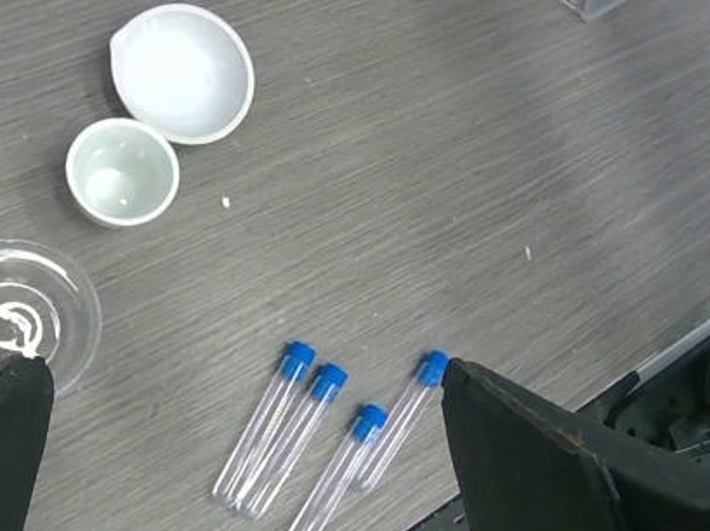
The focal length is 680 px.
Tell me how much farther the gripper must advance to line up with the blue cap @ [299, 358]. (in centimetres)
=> 10.2 cm
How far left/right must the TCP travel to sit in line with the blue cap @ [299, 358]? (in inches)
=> 0.9 in to the right
